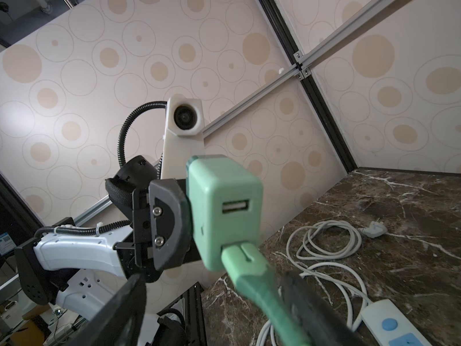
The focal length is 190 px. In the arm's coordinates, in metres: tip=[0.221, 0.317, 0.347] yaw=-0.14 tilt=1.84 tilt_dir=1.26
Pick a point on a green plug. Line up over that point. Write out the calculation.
Green plug: pixel (244, 263)
Going straight down, the gripper lands at: (212, 281)
Error right in the picture ≈ 0.022 m
Error up in the picture ≈ -0.018 m (as if seen from straight overhead; perspective puts the point's pixel above the landing spot)
Picture right, in the arm's axes = (cos(yaw), sin(yaw)) = (cos(-0.14), sin(-0.14)) = (0.990, -0.140)
Picture up, in the arm's axes = (-sin(yaw), cos(yaw)) = (0.140, 0.990)
Move = error right × picture right + error up × picture up = 0.022 × (0.990, -0.140) + (-0.018) × (0.140, 0.990) = (0.019, -0.021) m
New position = tip + move = (0.221, 0.317) + (0.019, -0.021) = (0.240, 0.296) m
Distance to move = √(0.019² + (-0.021)²) = 0.028 m
Lined up before moving (within 0.02 m)? 0.028 ≥ 0.02, so no
